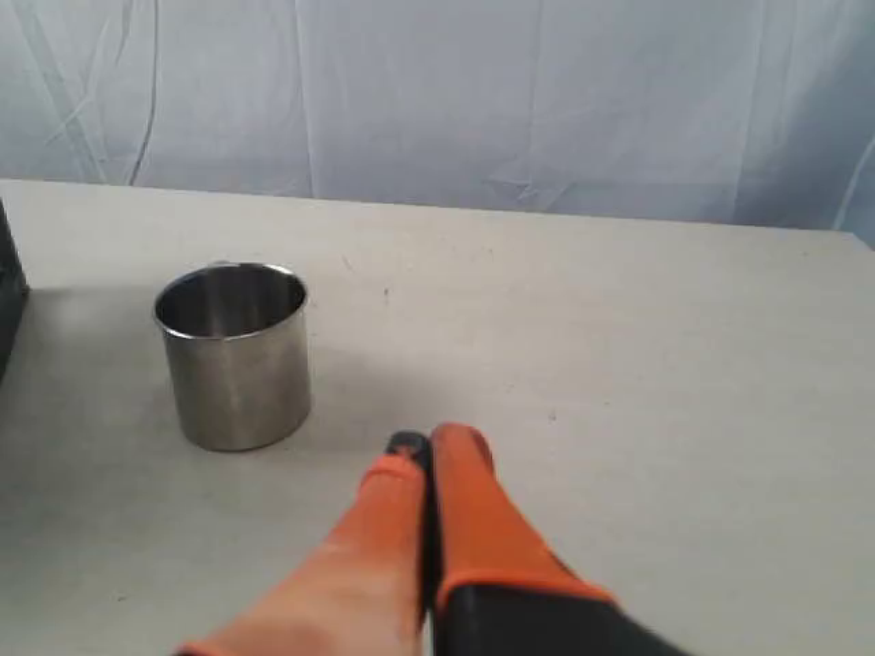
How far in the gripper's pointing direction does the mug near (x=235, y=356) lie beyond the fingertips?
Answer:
225mm.
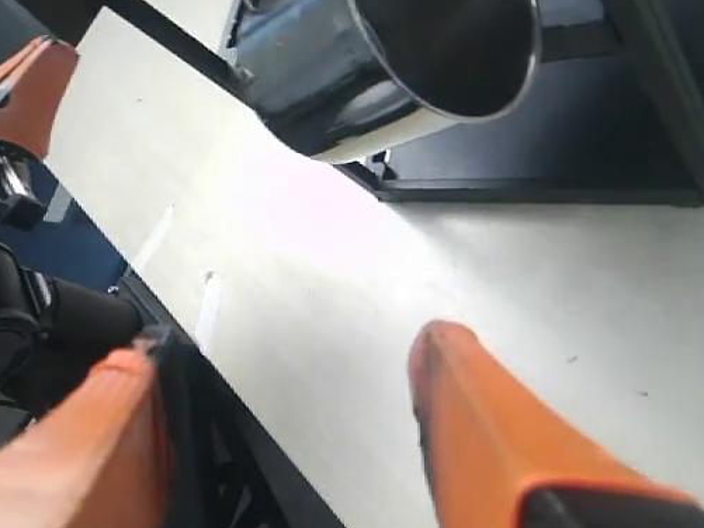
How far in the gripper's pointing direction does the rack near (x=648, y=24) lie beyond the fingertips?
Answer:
157mm.
